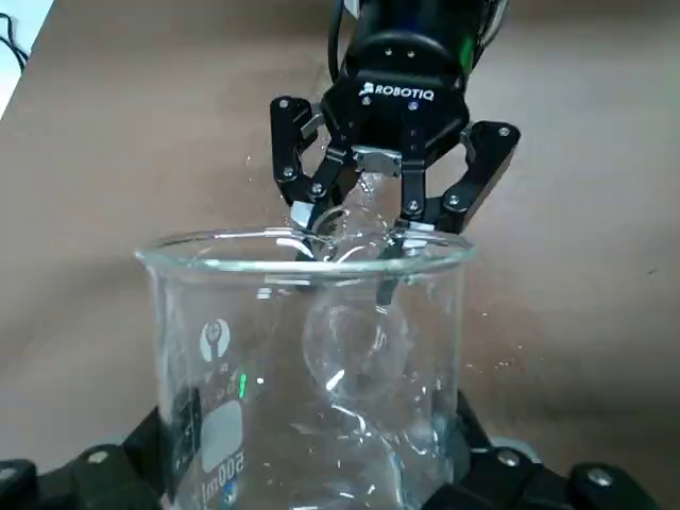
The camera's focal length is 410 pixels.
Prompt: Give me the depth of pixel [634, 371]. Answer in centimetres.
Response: 31.4 centimetres

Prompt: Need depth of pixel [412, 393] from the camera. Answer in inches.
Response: 9.9 inches

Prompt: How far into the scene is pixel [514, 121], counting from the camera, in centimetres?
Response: 44.2 centimetres

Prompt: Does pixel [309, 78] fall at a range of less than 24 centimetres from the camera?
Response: no

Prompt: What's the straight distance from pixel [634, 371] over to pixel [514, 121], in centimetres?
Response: 27.1 centimetres

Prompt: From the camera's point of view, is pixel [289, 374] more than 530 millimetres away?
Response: no

